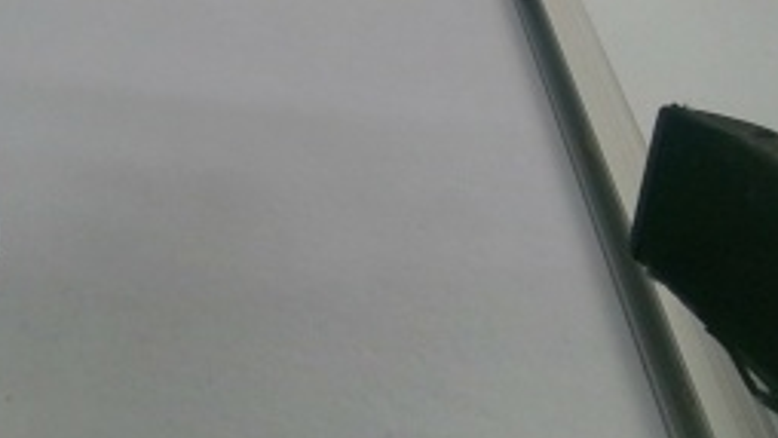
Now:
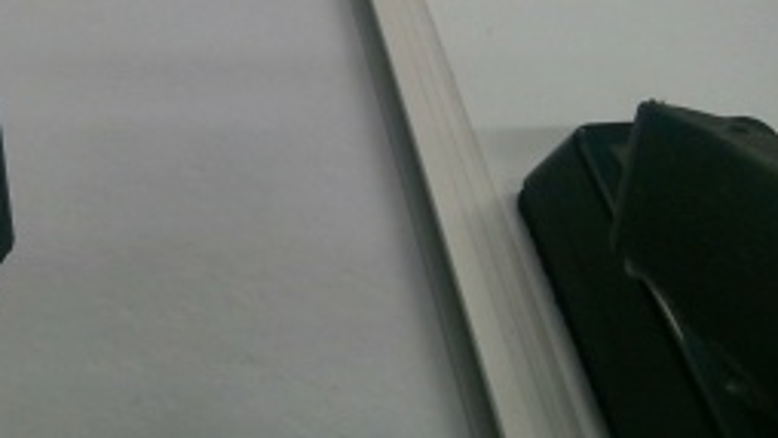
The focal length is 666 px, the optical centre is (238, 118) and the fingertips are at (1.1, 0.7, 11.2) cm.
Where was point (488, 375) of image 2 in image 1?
[710, 425]
